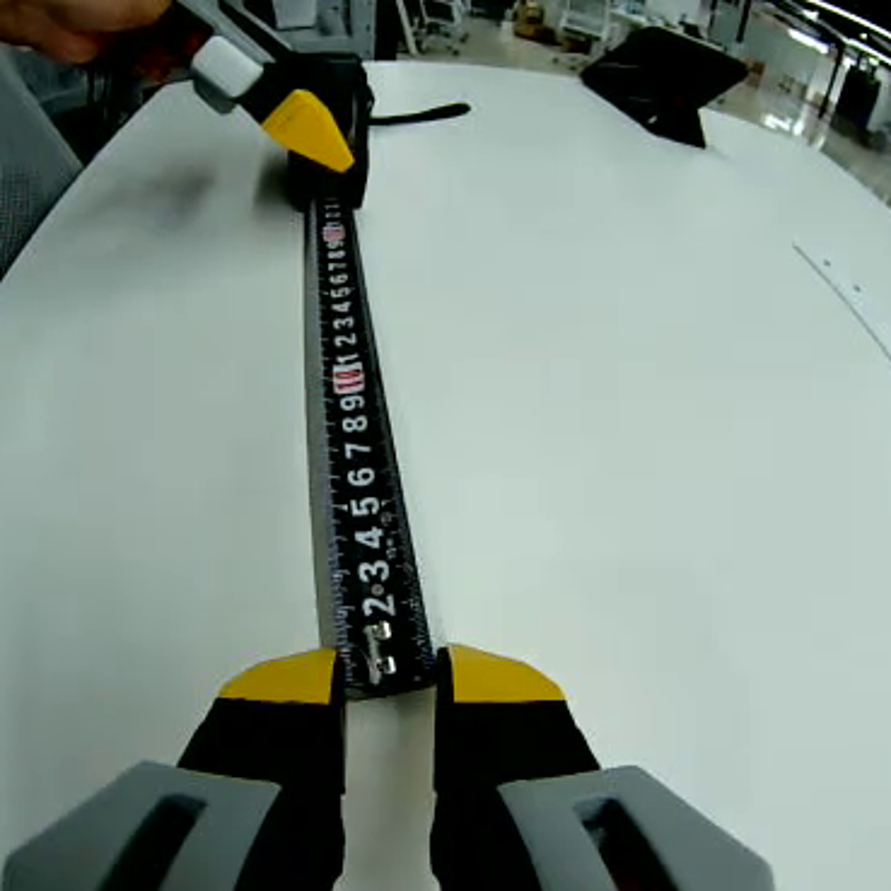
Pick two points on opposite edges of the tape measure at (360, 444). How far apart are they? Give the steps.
True span ≈ 2.4 cm
Edges: (315, 452), (389, 439)
Span in pixels = sqrt((389 - 315)^2 + (452 - 439)^2) = 75 px
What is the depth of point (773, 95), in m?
3.291
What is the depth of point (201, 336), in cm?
20.8
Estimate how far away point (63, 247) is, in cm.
26.0
